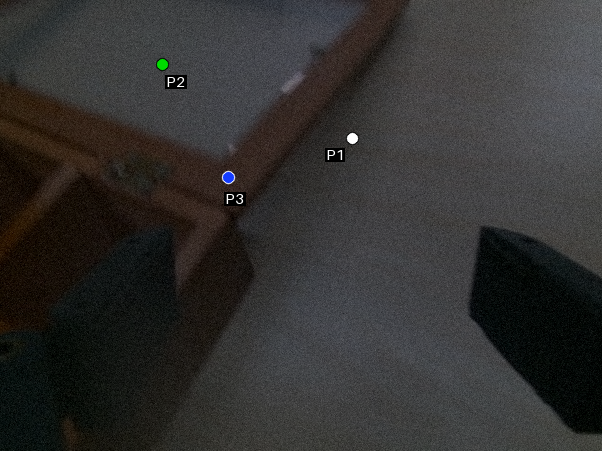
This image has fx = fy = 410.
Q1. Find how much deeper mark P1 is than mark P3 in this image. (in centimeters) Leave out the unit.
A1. 6.3

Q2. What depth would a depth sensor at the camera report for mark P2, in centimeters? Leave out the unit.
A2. 25.6

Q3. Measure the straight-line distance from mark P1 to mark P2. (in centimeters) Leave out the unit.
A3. 13.6

